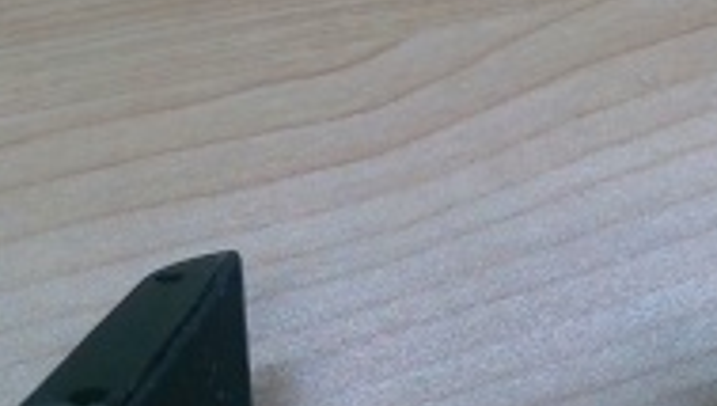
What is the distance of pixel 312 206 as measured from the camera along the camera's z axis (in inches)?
4.98

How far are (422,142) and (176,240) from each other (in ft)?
0.13

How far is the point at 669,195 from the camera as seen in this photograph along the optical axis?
12.4 cm

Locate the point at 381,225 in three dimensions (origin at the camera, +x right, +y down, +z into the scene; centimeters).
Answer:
(0.4, 0.4, 12.4)

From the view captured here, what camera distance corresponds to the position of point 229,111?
0.14 m

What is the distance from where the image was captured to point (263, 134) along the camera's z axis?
0.441 feet

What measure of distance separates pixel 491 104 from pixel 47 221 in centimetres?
7.1

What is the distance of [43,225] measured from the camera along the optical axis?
0.13 m

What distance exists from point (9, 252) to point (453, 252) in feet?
0.21

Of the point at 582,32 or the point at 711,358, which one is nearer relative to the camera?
the point at 711,358

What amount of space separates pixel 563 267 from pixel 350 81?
48mm

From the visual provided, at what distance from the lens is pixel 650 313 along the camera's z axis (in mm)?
113

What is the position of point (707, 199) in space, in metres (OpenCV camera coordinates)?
(0.054, -0.001, 0.123)

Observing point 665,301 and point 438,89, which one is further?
point 438,89

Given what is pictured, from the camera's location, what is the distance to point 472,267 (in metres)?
0.12

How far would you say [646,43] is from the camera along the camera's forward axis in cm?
14.1

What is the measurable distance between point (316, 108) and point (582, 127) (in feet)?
0.14

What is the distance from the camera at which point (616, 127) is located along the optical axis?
13.1 centimetres

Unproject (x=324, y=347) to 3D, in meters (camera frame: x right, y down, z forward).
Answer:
(-0.005, 0.020, 0.114)

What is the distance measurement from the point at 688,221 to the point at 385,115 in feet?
0.17
